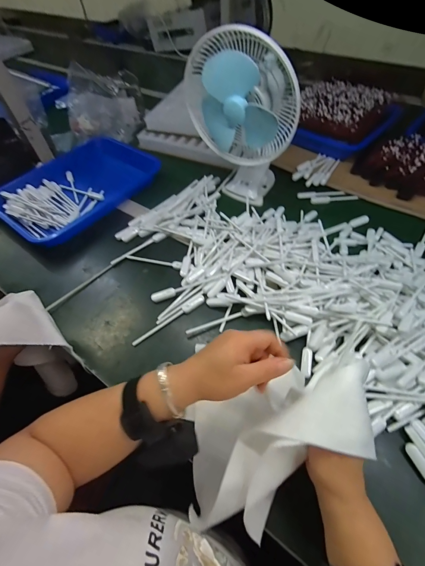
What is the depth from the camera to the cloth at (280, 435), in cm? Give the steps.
Edges: (193, 459), (376, 458)
Actual size across the view ≈ 20.8 cm
Apparent size = √((376 − 193)² + (459 − 458)²) = 183 px
Focal length ≈ 270 px
Distance from the camera = focal length × actual size ÷ apparent size = 270 × 20.8 ÷ 183 = 30.7 cm
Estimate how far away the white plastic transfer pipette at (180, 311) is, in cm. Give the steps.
Edges: (132, 346), (204, 295)
Actual size across the view ≈ 15.1 cm
Apparent size = √((204 − 132)² + (346 − 295)²) = 88 px
Distance from the camera = focal length × actual size ÷ apparent size = 270 × 15.1 ÷ 88 = 46.3 cm
